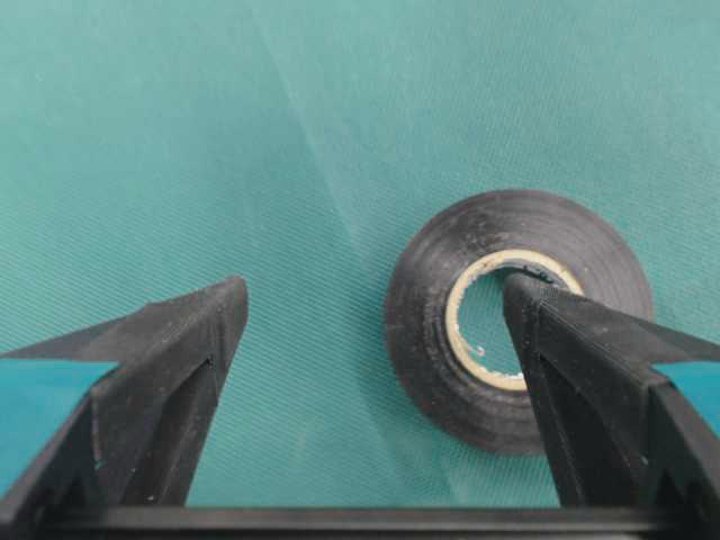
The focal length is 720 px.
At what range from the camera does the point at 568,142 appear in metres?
0.21

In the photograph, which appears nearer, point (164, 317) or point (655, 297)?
point (164, 317)

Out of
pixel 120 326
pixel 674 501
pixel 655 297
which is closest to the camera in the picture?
pixel 674 501

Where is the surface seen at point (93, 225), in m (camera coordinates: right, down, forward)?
(-0.080, -0.012, 0.230)

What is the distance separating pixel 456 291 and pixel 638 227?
0.191 ft

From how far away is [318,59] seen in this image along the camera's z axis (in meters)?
0.23

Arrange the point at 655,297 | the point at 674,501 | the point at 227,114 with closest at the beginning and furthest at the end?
the point at 674,501 → the point at 655,297 → the point at 227,114

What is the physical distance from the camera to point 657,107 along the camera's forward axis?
0.21m

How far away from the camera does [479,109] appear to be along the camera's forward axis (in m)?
0.22

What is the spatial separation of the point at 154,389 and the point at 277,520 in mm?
37

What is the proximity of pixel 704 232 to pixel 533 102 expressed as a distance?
2.41 inches

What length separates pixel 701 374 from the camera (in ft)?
0.28

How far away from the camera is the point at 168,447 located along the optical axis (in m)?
0.12

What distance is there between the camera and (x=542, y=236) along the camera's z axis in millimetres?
193

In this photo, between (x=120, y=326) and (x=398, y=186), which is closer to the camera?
(x=120, y=326)

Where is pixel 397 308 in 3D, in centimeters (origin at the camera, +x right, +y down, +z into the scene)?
(1.4, 1.2, 19.6)

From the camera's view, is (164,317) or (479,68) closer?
(164,317)

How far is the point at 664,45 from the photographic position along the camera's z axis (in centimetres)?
21.4

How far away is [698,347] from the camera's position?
0.10 meters

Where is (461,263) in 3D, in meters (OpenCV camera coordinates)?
(0.031, 0.000, 0.195)

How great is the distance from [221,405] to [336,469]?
0.129ft

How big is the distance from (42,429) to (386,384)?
144 millimetres

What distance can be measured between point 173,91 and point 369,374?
0.11 meters
